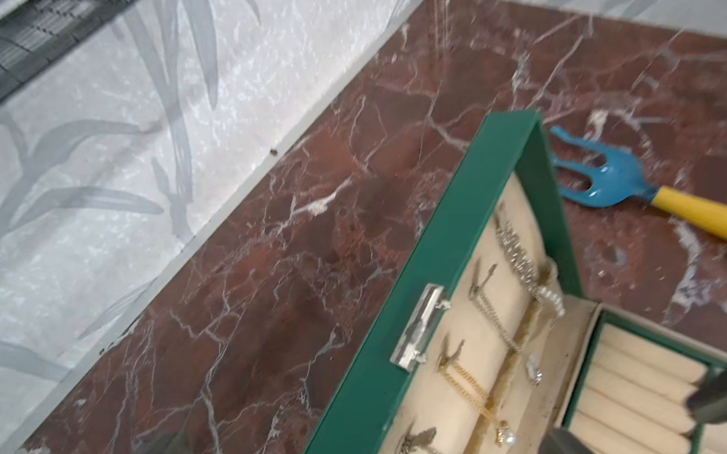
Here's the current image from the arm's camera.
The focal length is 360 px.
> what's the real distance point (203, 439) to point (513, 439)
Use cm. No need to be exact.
Approximately 28 cm
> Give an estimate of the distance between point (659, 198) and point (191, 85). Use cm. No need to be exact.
Approximately 50 cm
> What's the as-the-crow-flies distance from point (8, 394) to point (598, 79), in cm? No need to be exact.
Approximately 76 cm
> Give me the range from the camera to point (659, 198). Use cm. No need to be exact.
Approximately 35 cm
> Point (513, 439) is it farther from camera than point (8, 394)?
No
